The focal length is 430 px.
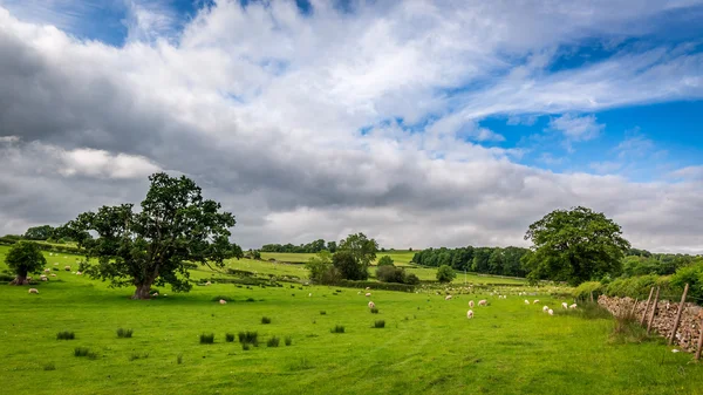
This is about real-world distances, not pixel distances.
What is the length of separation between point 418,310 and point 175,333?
862 inches

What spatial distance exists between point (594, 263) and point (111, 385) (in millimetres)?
58633

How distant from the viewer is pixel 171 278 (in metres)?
42.2

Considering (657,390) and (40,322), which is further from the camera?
(40,322)

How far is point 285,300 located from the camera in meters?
45.6

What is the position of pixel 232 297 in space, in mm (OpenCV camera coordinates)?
(-13112, 10981, 47125)

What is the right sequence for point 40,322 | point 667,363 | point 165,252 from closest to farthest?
point 667,363, point 40,322, point 165,252

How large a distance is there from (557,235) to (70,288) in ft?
192

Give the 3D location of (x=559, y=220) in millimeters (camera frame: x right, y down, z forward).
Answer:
(29605, 3336, 60844)

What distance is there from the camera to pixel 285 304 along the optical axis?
137 ft

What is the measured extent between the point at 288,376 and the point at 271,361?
2.13 m

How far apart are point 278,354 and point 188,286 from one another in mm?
31166

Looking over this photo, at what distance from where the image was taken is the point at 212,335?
18750 mm

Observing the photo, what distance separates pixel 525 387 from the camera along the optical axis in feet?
37.4

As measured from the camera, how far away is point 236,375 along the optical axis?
499 inches

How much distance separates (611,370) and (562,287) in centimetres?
6502

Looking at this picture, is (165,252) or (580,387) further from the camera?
(165,252)

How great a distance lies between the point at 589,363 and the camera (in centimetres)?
1353

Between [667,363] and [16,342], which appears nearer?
[667,363]

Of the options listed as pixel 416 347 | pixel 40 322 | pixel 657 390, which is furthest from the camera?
pixel 40 322

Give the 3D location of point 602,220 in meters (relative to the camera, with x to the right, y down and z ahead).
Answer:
(34.20, 3.19, 58.16)

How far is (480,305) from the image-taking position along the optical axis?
4272 cm

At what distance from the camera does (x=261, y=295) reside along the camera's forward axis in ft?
166
